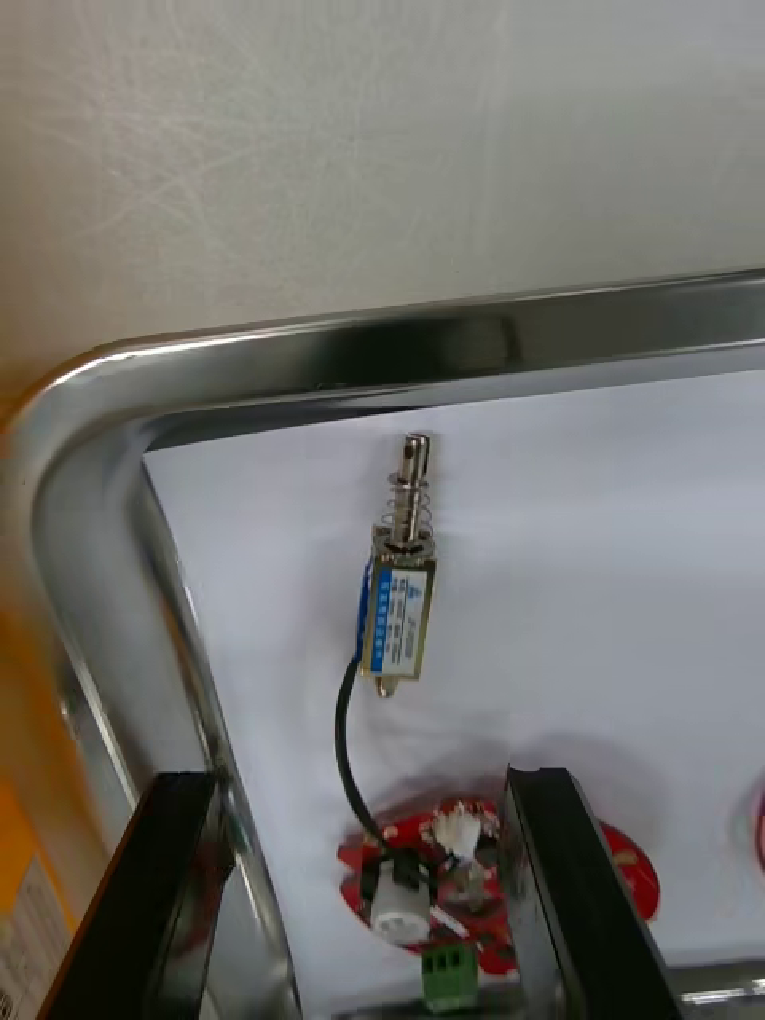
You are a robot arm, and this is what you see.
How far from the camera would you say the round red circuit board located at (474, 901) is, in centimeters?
18.9 cm

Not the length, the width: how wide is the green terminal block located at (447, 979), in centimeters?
1.7 cm

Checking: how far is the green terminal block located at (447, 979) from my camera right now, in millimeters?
192 mm

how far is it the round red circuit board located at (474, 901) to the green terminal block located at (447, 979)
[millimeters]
27 mm

